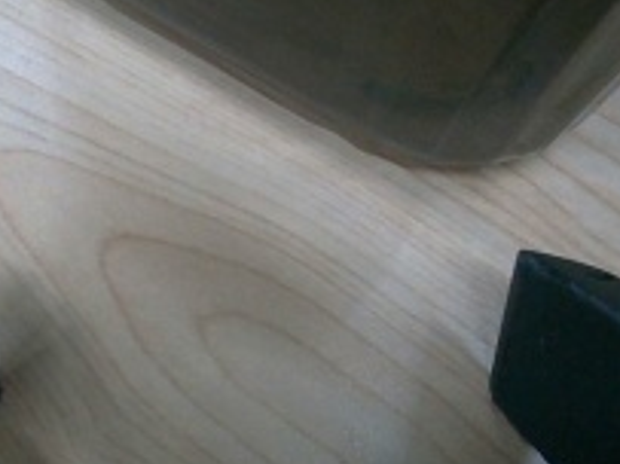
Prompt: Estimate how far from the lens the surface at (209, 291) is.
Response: It's 10.7 centimeters away.

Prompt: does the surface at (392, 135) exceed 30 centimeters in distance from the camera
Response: no

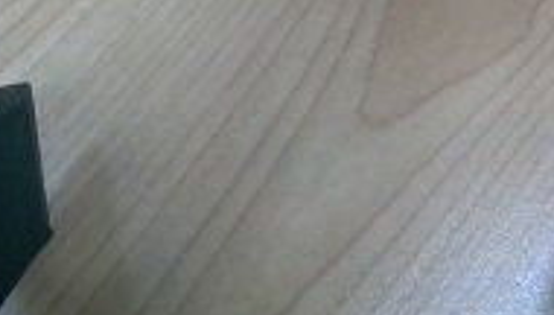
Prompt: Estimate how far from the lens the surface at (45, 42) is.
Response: It's 10.8 centimeters away.

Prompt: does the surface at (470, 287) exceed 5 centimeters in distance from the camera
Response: yes

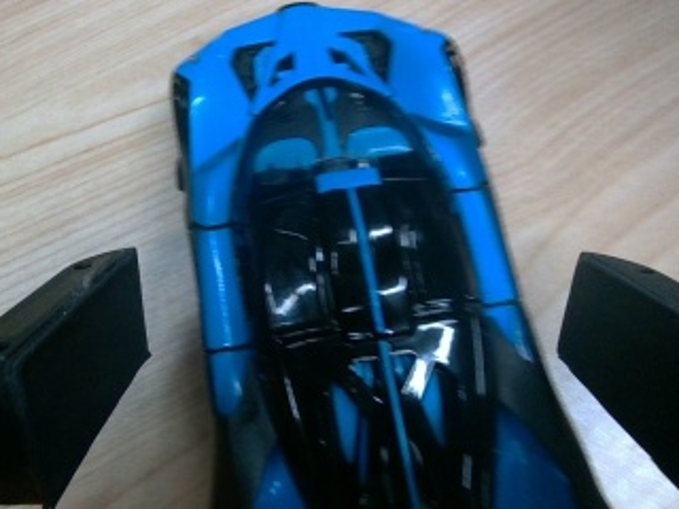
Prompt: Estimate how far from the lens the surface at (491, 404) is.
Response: It's 7.2 centimeters away.

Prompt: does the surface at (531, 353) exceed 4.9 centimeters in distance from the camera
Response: yes

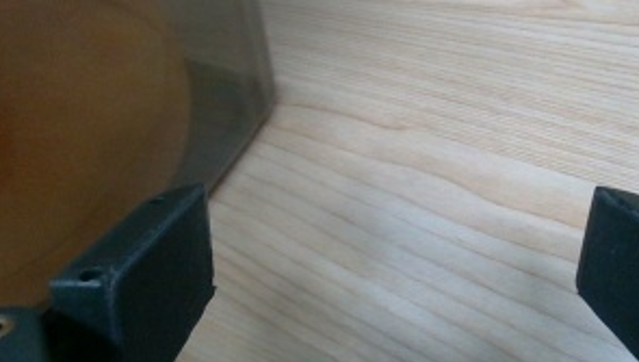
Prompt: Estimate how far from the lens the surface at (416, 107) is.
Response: It's 17.6 centimeters away.

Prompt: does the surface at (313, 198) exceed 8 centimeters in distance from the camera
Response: yes

